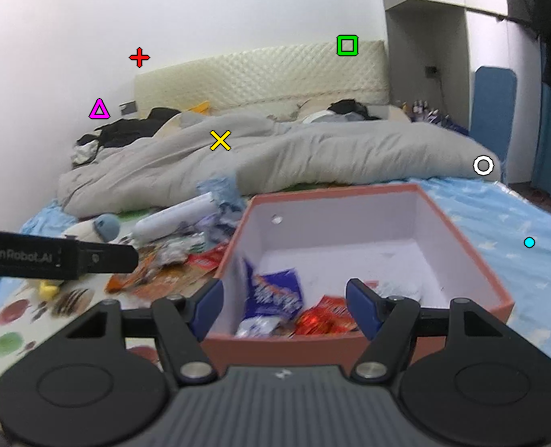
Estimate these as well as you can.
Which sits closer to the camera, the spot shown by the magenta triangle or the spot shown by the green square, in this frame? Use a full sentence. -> Looking at the spot shown by the magenta triangle and the spot shown by the green square, the camera sits closer to the spot shown by the green square.
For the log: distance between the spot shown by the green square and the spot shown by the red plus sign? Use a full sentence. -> The spot shown by the green square and the spot shown by the red plus sign sit about 155.6cm from each other.
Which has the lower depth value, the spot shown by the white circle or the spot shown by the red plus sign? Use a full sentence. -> Between the spot shown by the white circle and the spot shown by the red plus sign, the one more in the foreground is the spot shown by the white circle.
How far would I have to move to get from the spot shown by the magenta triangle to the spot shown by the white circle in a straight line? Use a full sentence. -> Taking depth into account, the spot shown by the magenta triangle and the spot shown by the white circle are 260.6cm apart.
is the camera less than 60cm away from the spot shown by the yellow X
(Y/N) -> N
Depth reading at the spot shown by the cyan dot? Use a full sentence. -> From the viewpoint of this photo, the spot shown by the cyan dot is 44.9cm away.
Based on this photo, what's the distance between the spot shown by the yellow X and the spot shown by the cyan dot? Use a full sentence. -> The direct distance between the spot shown by the yellow X and the spot shown by the cyan dot works out to 93.7cm.
